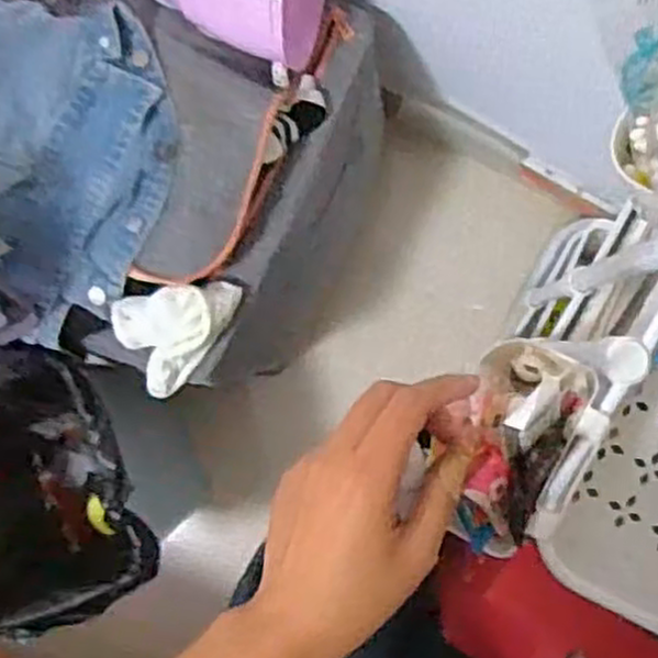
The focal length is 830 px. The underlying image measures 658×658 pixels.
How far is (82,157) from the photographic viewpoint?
0.828m

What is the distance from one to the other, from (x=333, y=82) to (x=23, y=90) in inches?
10.82

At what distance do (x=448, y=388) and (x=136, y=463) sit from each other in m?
0.813

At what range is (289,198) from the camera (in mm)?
873

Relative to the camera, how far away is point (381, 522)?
315 mm

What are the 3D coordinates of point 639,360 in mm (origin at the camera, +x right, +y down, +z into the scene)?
(153, 15, 388)

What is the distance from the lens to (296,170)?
2.848 feet

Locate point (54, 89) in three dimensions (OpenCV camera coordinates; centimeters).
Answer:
(-23.6, -20.8, 83.0)

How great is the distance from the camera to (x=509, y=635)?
82.0 cm

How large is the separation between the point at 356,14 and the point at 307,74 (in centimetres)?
7.6

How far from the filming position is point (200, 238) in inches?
32.99

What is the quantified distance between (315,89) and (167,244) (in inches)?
8.13

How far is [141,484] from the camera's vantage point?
1088mm

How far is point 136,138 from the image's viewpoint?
816mm

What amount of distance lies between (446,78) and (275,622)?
834mm

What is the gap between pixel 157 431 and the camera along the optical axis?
1091mm

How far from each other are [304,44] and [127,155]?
203 mm

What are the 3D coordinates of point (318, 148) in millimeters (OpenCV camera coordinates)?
(-5, -174, 860)
